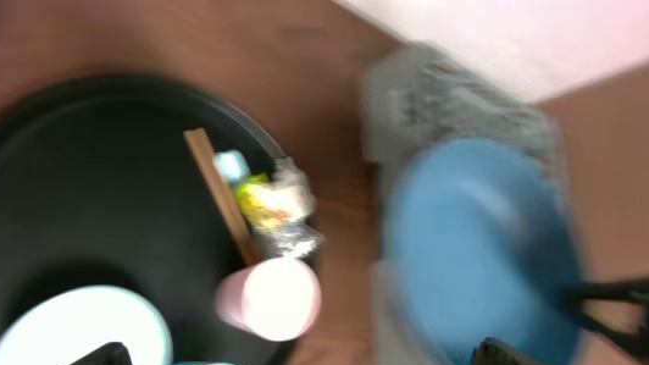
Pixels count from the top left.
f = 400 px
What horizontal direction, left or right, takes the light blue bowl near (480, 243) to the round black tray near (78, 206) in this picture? left
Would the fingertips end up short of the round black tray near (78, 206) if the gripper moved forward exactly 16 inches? nope
